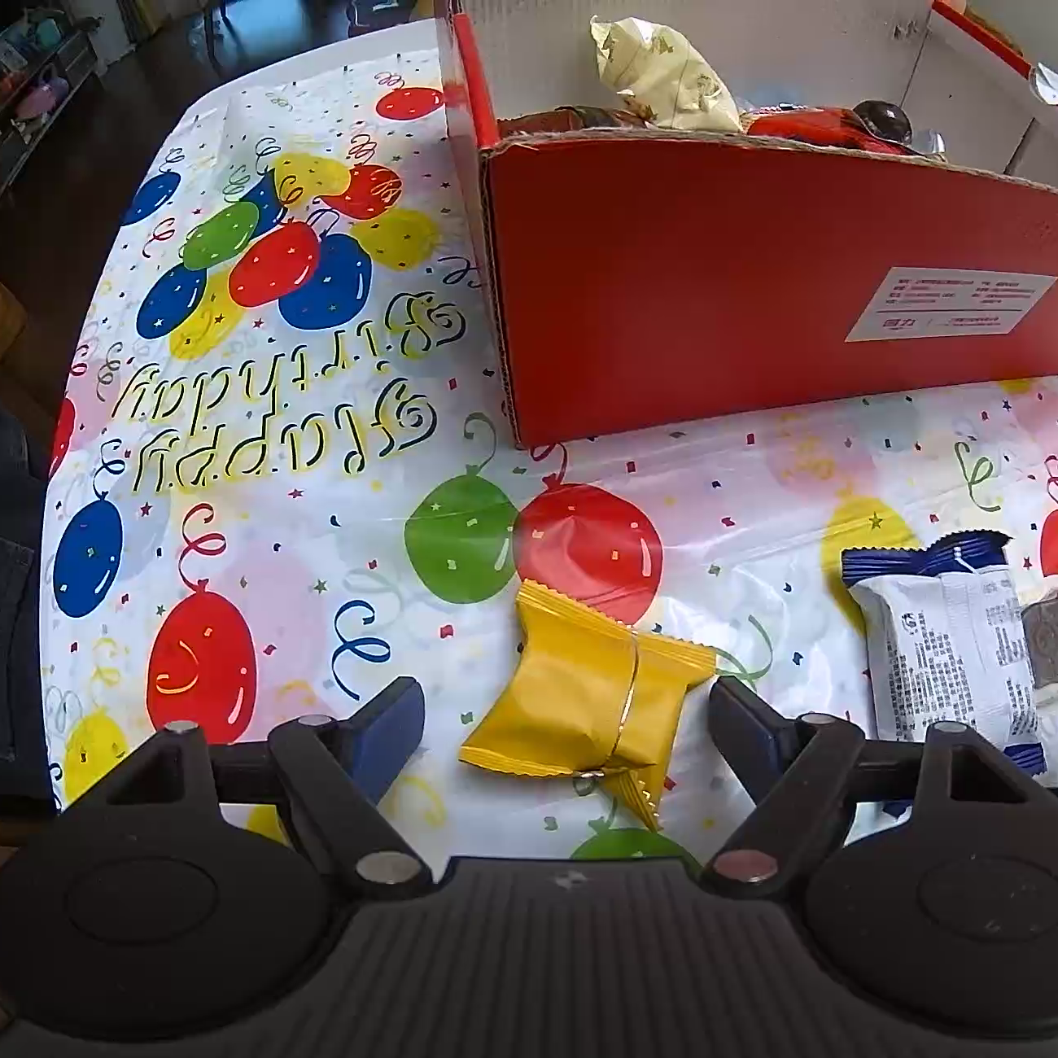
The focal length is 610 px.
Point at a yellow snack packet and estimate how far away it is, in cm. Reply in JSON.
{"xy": [588, 692], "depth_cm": 14.5}
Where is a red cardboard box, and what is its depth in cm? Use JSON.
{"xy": [779, 294], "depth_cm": 13.7}
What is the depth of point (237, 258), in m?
0.228
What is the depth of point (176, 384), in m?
0.203
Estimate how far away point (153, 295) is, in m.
0.224
